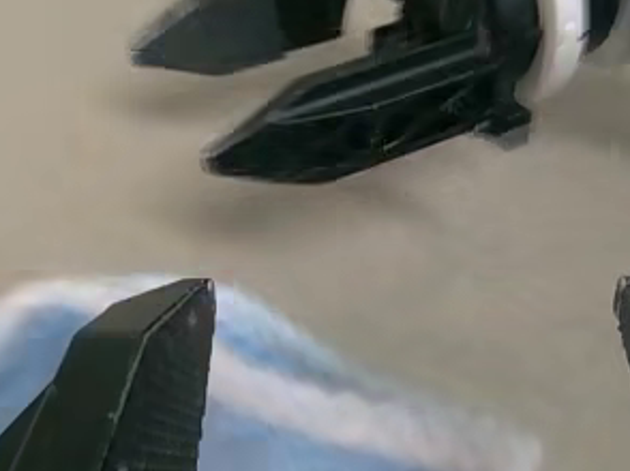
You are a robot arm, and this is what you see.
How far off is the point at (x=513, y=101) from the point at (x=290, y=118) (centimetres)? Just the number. 6.7
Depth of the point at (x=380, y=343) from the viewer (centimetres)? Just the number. 25.5
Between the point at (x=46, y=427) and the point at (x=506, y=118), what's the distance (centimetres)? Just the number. 18.0
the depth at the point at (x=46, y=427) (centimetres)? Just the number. 6.9
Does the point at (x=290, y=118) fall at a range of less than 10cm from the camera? no
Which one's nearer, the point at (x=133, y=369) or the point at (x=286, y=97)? point at (x=133, y=369)
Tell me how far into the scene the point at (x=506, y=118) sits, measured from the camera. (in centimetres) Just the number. 22.6
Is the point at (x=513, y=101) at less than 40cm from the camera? yes
